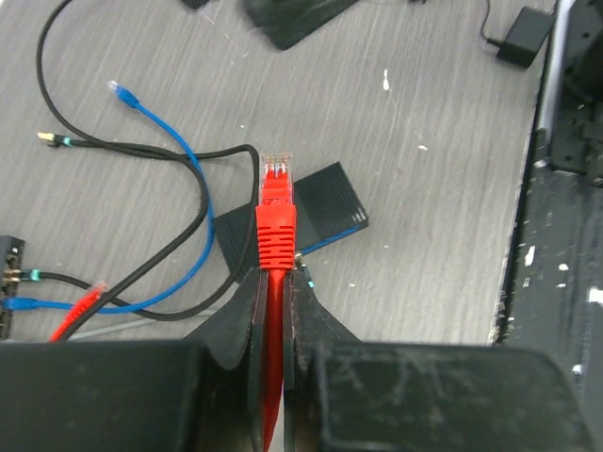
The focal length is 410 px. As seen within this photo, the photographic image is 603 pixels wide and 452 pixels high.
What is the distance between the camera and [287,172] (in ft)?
0.48

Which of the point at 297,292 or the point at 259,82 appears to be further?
the point at 259,82

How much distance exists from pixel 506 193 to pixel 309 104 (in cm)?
22.1

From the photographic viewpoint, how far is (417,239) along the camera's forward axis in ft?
1.30

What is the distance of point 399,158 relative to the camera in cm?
42.2

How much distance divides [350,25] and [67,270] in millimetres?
421

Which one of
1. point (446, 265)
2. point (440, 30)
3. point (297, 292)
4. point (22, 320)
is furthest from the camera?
point (440, 30)

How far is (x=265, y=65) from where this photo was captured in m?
0.47

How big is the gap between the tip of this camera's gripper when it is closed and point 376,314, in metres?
0.25

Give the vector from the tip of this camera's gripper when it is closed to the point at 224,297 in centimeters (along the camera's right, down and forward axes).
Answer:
(-6.5, 5.2, 25.0)

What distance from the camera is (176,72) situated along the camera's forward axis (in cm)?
48.2

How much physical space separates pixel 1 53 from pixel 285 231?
603mm

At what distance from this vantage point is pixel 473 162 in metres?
0.41

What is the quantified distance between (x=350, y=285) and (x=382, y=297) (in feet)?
0.10

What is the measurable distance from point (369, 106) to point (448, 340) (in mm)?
248

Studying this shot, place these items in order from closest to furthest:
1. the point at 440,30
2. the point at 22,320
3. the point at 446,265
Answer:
1. the point at 446,265
2. the point at 22,320
3. the point at 440,30

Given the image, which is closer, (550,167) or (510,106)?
(550,167)

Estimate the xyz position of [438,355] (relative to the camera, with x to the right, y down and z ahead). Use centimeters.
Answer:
(1.1, 1.1, 3.4)

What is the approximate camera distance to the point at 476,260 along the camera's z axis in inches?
15.17

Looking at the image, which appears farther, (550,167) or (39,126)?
(39,126)

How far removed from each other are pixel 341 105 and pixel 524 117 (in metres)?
0.18

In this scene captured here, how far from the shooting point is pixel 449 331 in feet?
1.21

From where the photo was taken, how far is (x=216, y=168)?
1.447 feet

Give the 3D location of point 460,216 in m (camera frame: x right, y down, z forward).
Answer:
(0.152, -0.009, 0.399)

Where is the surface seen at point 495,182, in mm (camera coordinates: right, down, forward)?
(188, -42, 405)

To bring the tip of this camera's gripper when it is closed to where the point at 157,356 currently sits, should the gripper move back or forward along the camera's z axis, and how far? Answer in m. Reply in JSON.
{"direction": "back", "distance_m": 0.114}

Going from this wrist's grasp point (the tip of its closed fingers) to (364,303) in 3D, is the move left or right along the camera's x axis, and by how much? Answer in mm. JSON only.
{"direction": "right", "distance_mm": 69}
